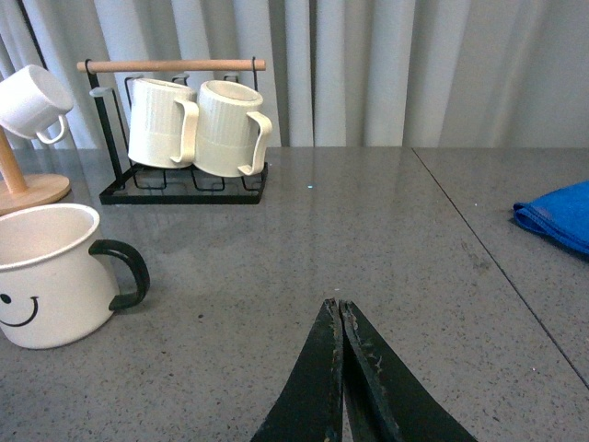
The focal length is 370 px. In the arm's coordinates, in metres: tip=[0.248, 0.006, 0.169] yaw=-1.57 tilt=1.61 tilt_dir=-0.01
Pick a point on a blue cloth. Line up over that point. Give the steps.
Blue cloth: at (560, 215)
Going straight down, the gripper lands: below the picture
Gap right in the picture ≈ 0.281 m
Gap up in the picture ≈ 0.281 m
Picture right, in the arm's axes = (cos(yaw), sin(yaw)) = (cos(-1.57), sin(-1.57)) = (0.001, -1.000)
Picture up, in the arm's axes = (-sin(yaw), cos(yaw)) = (1.000, 0.001)
Move = gap right × picture right + gap up × picture up = 0.281 × (0.001, -1.000) + 0.281 × (1.000, 0.001) = (0.281, -0.281) m
Target = tip + move = (0.248, 0.006) + (0.281, -0.281) = (0.529, -0.275) m
Length of the move = √(0.281² + (-0.281)²) = 0.397 m
Already lined up (within 0.02 m)? 0.397 ≥ 0.02, so no
